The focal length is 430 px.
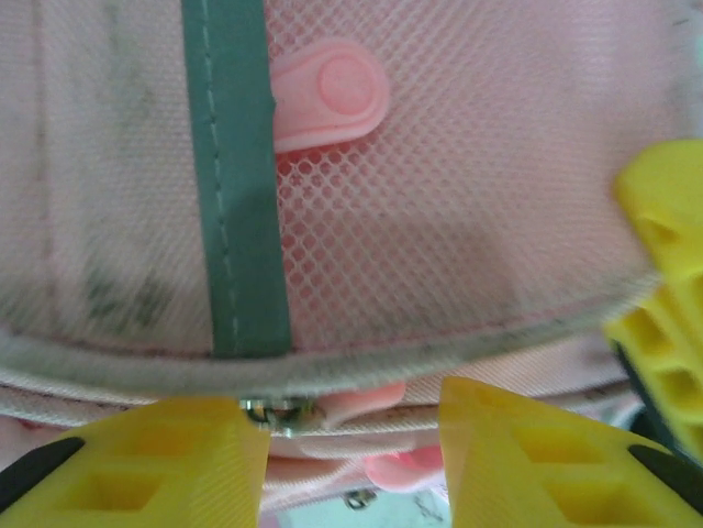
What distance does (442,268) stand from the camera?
0.069 metres

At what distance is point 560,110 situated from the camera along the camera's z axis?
76 mm

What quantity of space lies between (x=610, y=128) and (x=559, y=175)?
0.017 metres

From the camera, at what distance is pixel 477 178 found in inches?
2.77

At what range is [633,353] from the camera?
9.3 cm

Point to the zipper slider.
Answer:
(283, 414)

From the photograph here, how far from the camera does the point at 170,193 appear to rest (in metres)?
0.066

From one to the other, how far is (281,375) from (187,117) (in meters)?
0.042

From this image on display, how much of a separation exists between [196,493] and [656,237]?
0.083 meters

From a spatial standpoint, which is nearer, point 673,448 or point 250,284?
point 250,284

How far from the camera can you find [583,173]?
78 mm

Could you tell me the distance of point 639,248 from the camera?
77 millimetres

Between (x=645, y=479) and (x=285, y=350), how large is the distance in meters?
0.052

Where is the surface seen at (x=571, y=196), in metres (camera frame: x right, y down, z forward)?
(0.039, -0.012, 0.076)

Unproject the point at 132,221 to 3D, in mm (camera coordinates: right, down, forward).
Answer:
(-33, -6, 65)

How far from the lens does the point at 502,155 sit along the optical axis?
7.2 centimetres

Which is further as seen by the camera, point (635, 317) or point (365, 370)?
point (635, 317)

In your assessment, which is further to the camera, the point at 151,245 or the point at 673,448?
the point at 673,448
